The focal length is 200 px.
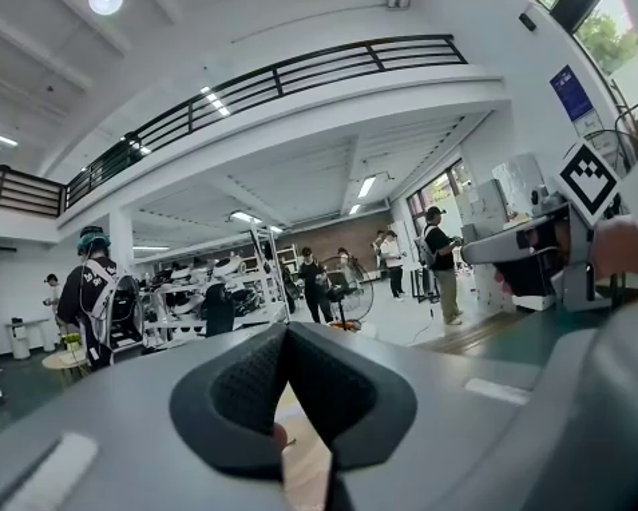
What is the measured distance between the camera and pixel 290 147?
185.3 centimetres

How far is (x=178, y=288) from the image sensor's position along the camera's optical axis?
1.965m

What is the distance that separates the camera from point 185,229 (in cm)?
424.6

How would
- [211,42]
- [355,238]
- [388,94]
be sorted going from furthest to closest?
[355,238], [211,42], [388,94]

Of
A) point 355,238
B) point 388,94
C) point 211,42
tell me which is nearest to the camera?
point 388,94

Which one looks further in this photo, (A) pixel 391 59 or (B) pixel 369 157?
(B) pixel 369 157

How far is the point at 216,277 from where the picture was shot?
1952 mm

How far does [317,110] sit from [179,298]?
2.996m

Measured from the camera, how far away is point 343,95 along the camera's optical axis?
157.8 centimetres

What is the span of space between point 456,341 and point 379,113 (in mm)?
2730

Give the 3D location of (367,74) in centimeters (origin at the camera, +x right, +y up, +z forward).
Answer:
(66.0, 211.4, 183.8)

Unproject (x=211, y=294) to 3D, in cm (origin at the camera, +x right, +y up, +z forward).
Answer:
(-92.3, -37.1, 162.7)

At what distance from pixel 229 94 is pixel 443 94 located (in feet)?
8.329

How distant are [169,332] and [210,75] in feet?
17.905

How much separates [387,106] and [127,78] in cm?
485.0

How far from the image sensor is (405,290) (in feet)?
16.825

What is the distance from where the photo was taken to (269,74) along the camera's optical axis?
191.9 centimetres

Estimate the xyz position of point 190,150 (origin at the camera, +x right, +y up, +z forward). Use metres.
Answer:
(-1.399, 1.135, 1.746)

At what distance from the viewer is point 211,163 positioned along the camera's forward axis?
177.7 cm

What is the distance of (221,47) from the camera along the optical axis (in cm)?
202.1

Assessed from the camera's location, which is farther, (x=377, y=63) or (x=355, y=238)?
(x=355, y=238)

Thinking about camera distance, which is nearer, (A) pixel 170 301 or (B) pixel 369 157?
(A) pixel 170 301

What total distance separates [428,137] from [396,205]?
106.42 inches
